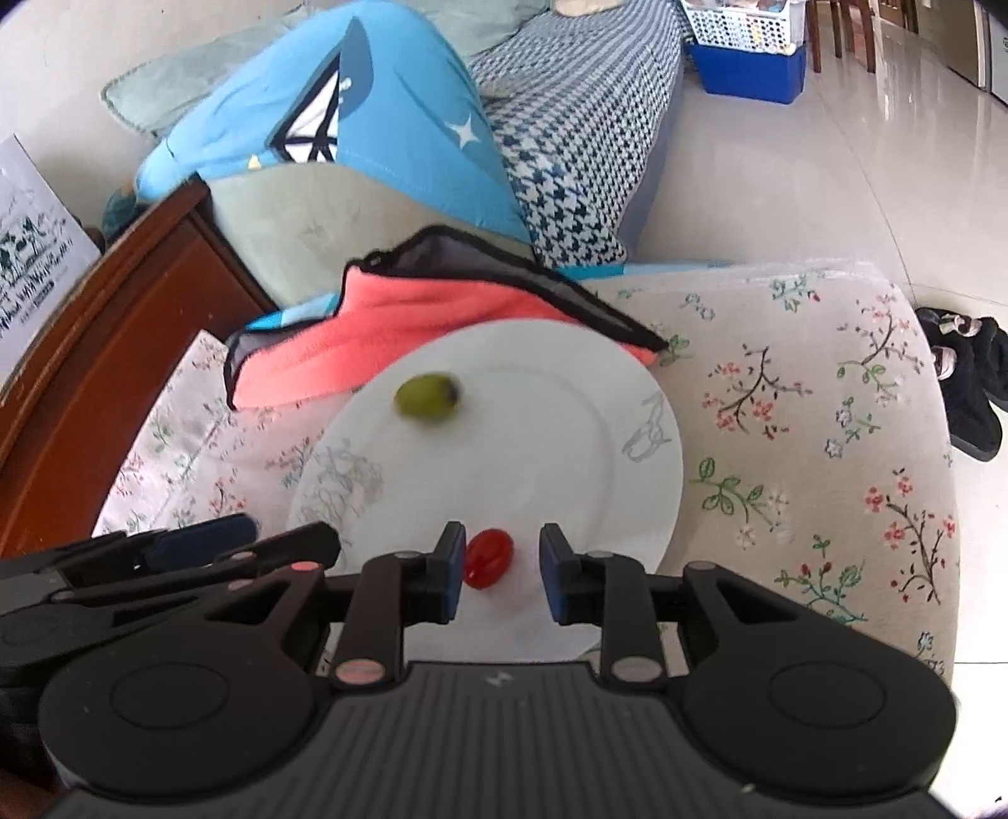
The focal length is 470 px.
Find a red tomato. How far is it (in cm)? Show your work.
Location: (491, 550)
Edge pixels: (483, 589), (494, 529)
Size in the image = √((494 - 483)² + (589 - 529)²) = 61 px
Real size ≈ 2.6 cm
Distance from the camera = focal length × real size / size in the image = 470 × 2.6 / 61 = 20.0 cm
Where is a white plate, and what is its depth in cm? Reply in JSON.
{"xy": [561, 430], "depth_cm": 22.7}
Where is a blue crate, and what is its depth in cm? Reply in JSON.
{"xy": [775, 78], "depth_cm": 97.5}
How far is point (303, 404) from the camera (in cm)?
33.2
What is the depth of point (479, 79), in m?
0.640
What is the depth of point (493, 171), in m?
0.305
